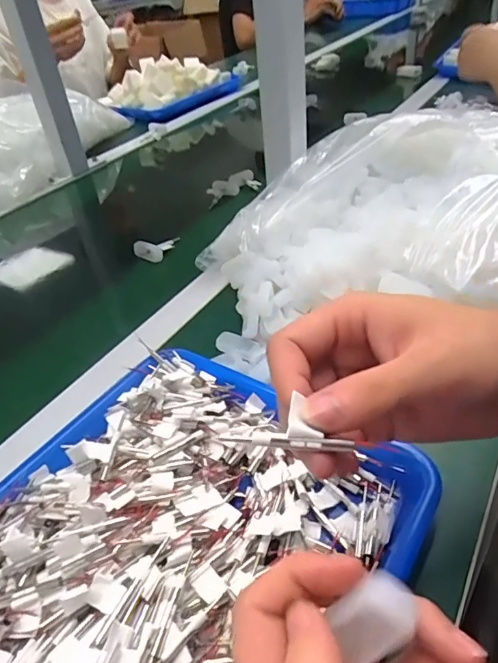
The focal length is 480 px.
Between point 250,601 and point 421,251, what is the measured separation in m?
0.337

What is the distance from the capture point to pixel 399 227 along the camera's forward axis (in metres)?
0.440

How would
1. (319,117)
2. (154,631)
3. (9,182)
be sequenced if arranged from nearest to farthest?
(154,631) → (9,182) → (319,117)

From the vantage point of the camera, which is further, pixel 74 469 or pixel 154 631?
pixel 74 469

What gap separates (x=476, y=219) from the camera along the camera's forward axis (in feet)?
1.373

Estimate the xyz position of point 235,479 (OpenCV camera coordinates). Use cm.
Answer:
(-0.9, 9.9, 32.4)

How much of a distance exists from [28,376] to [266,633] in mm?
1000

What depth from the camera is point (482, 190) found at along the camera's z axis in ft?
1.455

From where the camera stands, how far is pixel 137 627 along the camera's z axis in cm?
24.0

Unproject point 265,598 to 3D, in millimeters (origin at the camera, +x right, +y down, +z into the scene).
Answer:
(6, 91, 164)

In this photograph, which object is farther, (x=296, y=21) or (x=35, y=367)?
(x=35, y=367)

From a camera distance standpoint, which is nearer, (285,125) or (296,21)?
(296,21)

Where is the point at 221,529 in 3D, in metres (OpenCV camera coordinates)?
(-0.016, 0.120, 0.294)

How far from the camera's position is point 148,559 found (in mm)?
264

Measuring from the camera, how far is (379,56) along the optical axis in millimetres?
2002

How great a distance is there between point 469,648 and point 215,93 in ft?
3.808

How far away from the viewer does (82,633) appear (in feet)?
0.787

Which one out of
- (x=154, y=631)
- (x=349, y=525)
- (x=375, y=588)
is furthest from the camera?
(x=349, y=525)

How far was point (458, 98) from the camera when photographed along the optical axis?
0.824m

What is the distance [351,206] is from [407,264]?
0.159 m

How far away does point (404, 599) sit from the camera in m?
0.158

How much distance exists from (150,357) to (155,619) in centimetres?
20.8

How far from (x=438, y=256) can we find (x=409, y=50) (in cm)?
169.1
